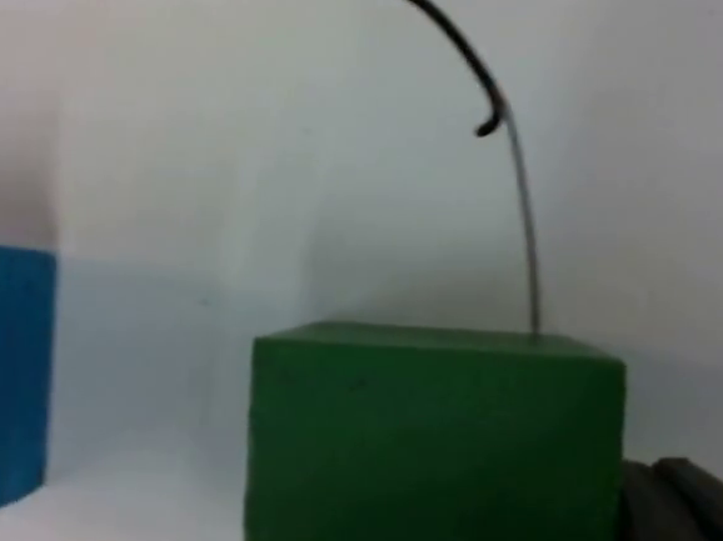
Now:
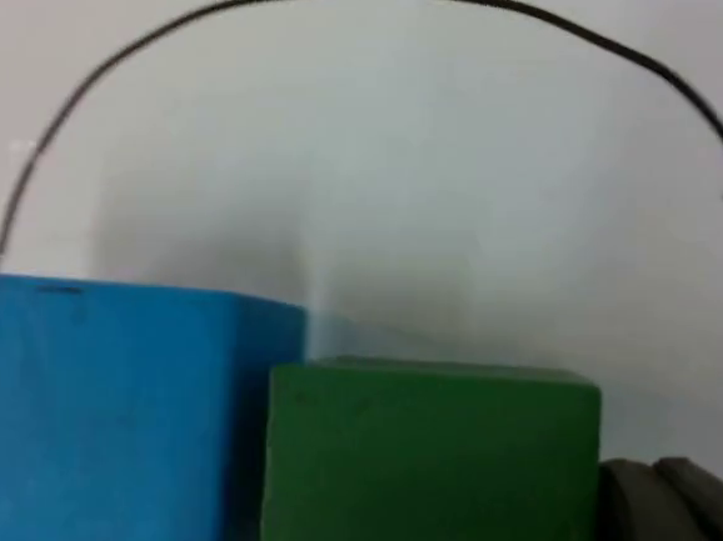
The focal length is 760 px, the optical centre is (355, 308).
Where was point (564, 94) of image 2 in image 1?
[319, 21]
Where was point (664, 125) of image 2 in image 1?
[419, 56]
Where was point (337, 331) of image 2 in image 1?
[89, 278]
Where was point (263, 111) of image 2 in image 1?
[5, 38]
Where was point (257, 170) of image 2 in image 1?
[0, 103]
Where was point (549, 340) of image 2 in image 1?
[306, 283]
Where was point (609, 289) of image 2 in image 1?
[365, 229]
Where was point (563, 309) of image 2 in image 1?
[319, 251]
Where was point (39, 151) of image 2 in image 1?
out of view
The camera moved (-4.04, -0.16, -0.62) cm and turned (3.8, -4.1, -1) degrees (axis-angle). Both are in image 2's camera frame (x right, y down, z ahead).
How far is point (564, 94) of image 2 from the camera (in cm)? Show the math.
In image 1: (319, 21)
Lens distortion: small
Corrected for the turn = (319, 21) rotated by (-3.8, 4.1, 1) degrees = (378, 77)
Disparity in x = 378 − 564 = -186 px
Pixels from centre = 378 − 355 = 23 px
Depth = (focal length × move right − pixels from centre × move ahead) ÷ disparity = (760 × (-4.04) − 23 × (-0.62)) ÷ (-186) = (-3070.4 − (-14.26)) ÷ (-186) = -3056.14 ÷ (-186) = 16.4 cm
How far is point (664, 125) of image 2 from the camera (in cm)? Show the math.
In image 1: (419, 56)
Lens distortion: small
Corrected for the turn = (419, 56) rotated by (-3.8, 4.1, 1) degrees = (476, 111)
Disparity in x = 476 − 664 = -188 px
Pixels from centre = 476 − 355 = 121 px
Depth = (focal length × move right − pixels from centre × move ahead) ÷ disparity = (760 × (-4.04) − 121 × (-0.62)) ÷ (-188) = (-3070.4 − (-75.02)) ÷ (-188) = -2995.38 ÷ (-188) = 15.9 cm
